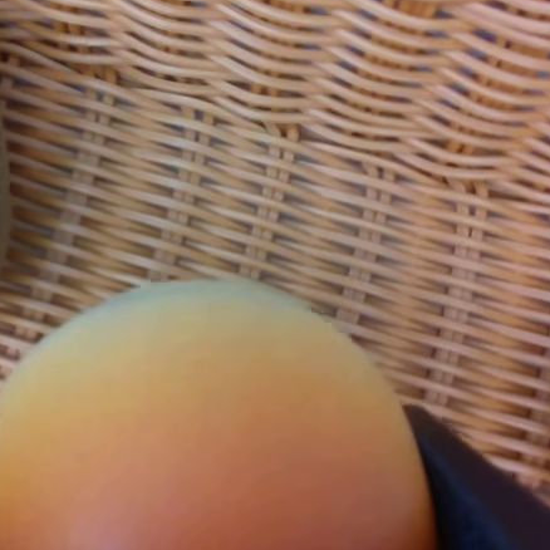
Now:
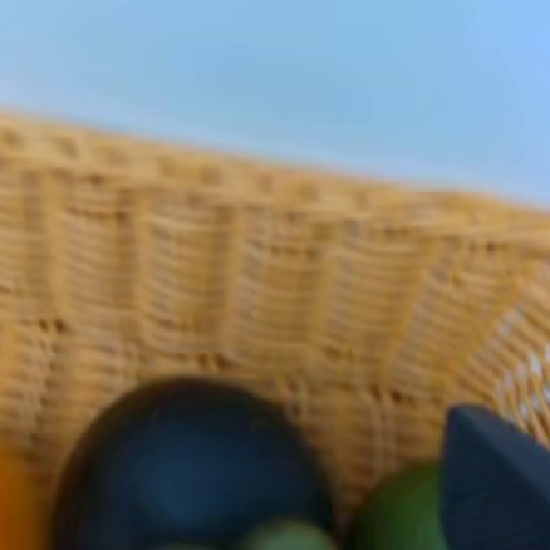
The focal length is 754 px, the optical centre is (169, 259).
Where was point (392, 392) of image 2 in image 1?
out of view
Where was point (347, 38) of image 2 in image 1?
out of view
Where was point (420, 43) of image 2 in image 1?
out of view
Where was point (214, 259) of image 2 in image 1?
[541, 69]
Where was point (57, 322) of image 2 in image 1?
[298, 126]
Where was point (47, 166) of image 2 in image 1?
out of view
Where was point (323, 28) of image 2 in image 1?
out of view
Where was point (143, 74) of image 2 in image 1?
out of view
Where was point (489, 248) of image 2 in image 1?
out of view
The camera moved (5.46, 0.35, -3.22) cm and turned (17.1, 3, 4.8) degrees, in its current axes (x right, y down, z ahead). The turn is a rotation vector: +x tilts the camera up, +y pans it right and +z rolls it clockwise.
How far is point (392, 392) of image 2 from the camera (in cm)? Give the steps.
Same point in image 1: out of view, so can't triangulate
Depth by eye ≈ 22.4 cm
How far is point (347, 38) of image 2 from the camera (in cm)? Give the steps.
Same point in image 1: out of view, so can't triangulate
Depth by eye ≈ 17.4 cm
